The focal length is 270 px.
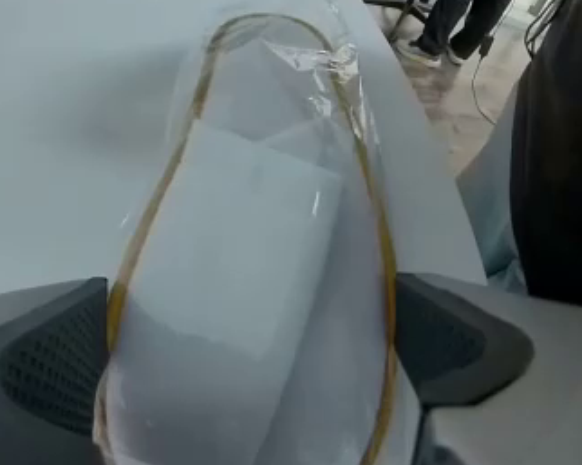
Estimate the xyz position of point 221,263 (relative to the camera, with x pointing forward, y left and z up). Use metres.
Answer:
(0.115, 0.029, -0.014)

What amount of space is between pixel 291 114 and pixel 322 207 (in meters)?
0.064

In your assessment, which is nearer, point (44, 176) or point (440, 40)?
point (44, 176)

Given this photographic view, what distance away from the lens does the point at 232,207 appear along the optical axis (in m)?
0.129

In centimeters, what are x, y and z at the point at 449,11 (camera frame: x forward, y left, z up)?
(104.6, -90.0, 108.2)

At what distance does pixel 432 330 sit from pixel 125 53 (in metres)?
0.250

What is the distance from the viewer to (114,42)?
0.526 ft

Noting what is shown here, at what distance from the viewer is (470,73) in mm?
1403

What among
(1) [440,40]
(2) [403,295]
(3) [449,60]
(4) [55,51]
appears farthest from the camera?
(3) [449,60]

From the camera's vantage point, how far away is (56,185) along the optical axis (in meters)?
0.122

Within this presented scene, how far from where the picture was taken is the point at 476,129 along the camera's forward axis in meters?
1.258

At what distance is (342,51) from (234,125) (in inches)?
4.84

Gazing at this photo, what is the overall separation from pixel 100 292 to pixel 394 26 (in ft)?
6.591

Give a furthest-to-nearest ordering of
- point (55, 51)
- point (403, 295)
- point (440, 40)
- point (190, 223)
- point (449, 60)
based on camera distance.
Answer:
1. point (449, 60)
2. point (440, 40)
3. point (55, 51)
4. point (190, 223)
5. point (403, 295)

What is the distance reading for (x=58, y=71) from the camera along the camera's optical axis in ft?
0.471

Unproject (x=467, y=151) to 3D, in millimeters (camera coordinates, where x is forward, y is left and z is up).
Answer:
(1202, -874, 346)

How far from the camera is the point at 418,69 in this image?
1.334 m

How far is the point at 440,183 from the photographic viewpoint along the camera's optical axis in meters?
0.166

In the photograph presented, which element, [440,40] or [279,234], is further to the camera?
[440,40]

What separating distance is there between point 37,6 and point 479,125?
1.762 meters

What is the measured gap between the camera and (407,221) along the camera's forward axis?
0.153 meters

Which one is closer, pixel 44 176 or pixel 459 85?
pixel 44 176

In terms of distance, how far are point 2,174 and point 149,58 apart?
0.135 meters
